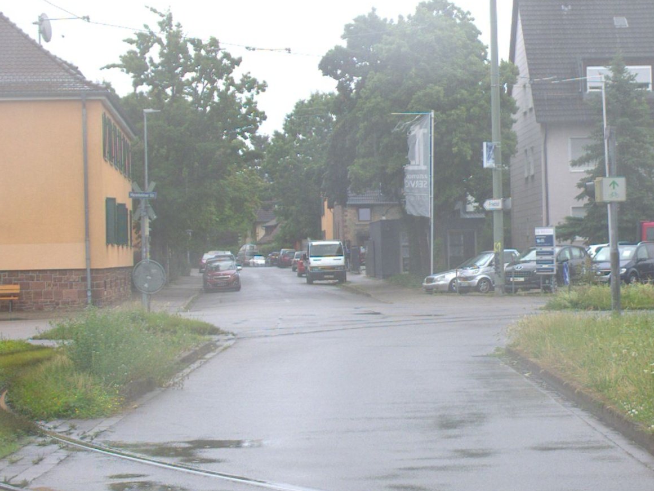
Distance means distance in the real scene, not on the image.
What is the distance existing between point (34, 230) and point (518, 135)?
24.1 metres

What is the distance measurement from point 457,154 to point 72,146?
70.0 feet

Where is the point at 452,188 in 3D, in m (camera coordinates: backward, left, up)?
(-78.11, -5.06, 2.29)

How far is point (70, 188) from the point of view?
199 feet

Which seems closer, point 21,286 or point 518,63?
point 21,286

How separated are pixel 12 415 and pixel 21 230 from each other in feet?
142

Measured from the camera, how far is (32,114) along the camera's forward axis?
60.5 metres

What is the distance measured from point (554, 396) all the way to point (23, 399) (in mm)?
5660

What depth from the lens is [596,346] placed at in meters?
23.7

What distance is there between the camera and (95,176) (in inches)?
2388

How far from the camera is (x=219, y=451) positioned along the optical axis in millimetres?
15033

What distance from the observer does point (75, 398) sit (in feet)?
62.9

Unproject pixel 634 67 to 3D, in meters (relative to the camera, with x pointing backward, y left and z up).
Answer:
(-76.16, -12.15, 6.99)

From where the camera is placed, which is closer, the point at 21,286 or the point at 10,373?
the point at 10,373

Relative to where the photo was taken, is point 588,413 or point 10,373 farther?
point 10,373

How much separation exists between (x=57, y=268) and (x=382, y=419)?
145 feet

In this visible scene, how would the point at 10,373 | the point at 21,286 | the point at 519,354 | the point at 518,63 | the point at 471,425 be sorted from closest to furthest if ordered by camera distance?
the point at 471,425 < the point at 10,373 < the point at 519,354 < the point at 21,286 < the point at 518,63

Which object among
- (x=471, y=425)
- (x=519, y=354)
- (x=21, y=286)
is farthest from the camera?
(x=21, y=286)

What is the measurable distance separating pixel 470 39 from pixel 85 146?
23060mm

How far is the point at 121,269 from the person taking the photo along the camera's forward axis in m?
61.1

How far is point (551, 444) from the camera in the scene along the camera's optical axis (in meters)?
15.0

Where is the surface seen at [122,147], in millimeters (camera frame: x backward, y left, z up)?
(-61345, 6461, 3085)

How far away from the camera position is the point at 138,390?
19758 mm
